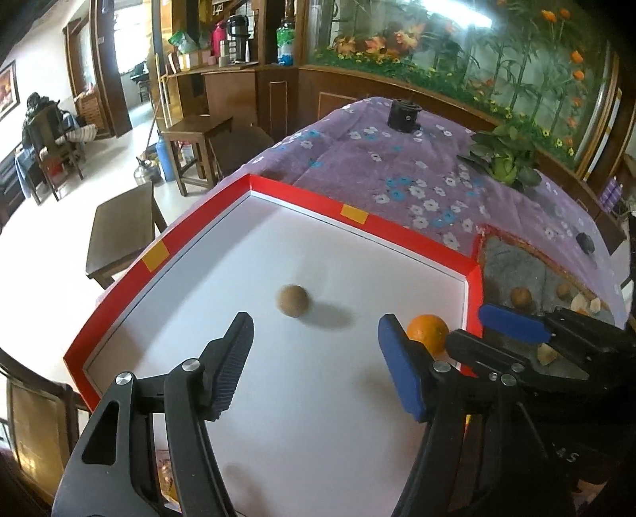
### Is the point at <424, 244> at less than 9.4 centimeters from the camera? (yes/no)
No.

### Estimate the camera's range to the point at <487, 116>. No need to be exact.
88 centimeters.

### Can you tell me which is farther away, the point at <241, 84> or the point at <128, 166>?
The point at <128, 166>.

